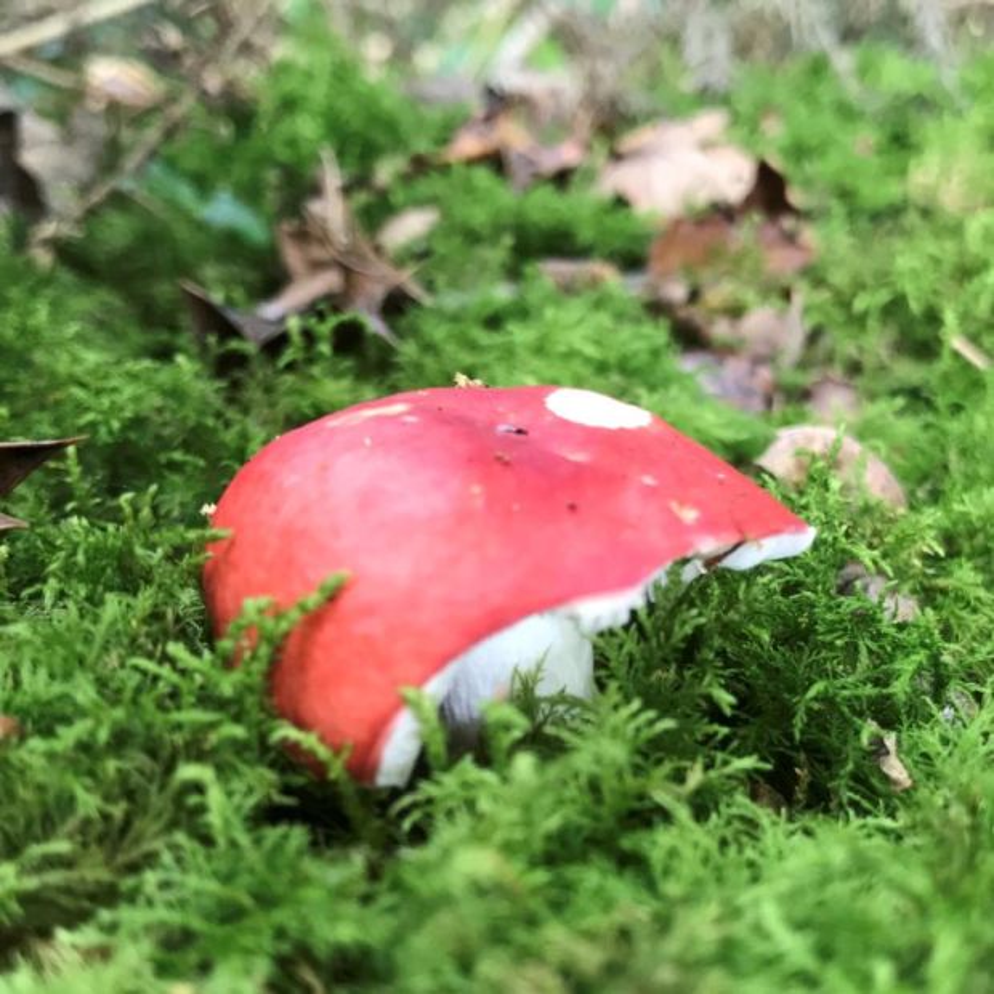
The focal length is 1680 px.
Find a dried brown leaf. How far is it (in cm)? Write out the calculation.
Location: (678, 167)
Opposite edges: (600, 175), (754, 161)
Apparent size = √((754 − 600)² + (175 − 161)²) = 155 px
True size ≈ 4.0 cm
Depth = focal length × true size ÷ apparent size = 1680 × 4.0 ÷ 155 = 43.4 cm
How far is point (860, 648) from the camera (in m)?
0.244
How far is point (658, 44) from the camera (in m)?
0.560
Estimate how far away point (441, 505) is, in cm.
20.3
